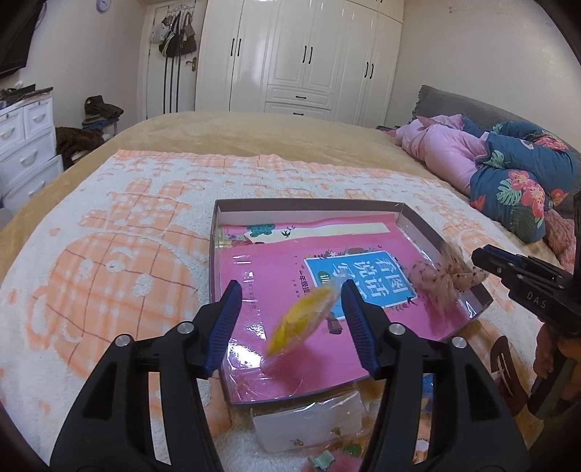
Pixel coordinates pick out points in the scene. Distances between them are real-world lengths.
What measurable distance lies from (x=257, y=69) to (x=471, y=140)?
2.21 meters

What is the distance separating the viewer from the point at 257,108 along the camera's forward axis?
7.327 feet

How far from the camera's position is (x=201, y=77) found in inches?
74.04

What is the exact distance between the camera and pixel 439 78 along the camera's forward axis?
58.63 inches

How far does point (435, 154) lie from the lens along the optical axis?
751 millimetres

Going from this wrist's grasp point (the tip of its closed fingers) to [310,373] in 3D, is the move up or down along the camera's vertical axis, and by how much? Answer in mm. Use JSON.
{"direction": "down", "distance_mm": 74}

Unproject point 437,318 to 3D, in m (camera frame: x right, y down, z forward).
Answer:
(0.166, 0.099, 0.200)

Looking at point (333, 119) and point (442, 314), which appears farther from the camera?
point (333, 119)

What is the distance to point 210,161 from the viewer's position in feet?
1.50

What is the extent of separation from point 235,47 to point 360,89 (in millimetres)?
1555

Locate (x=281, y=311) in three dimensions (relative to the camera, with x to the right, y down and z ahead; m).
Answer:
(-0.007, 0.072, 0.194)

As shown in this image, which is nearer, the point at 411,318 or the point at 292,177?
the point at 411,318

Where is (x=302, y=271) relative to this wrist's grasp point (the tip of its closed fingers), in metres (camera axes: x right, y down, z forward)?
(0.013, 0.008, 0.106)

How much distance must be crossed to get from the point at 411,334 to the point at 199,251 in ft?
0.73

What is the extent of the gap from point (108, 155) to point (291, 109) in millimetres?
2262

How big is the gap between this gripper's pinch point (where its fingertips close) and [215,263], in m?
0.10

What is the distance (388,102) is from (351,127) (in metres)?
1.61

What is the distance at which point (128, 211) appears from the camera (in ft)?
0.88

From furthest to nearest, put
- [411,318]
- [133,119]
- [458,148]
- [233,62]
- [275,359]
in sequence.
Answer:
[133,119] > [233,62] > [458,148] > [411,318] > [275,359]

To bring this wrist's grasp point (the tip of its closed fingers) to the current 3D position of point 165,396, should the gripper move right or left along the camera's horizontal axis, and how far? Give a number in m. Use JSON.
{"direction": "left", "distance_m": 0.034}

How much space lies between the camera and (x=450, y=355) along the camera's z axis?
0.177ft

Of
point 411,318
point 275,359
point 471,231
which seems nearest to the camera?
point 275,359

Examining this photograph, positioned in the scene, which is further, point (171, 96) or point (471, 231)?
point (171, 96)

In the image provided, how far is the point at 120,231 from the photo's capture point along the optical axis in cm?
23.2

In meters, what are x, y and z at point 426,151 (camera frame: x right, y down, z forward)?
(0.599, -0.351, 0.808)

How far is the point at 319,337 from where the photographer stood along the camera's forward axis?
0.17 meters

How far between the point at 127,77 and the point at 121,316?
312.6cm
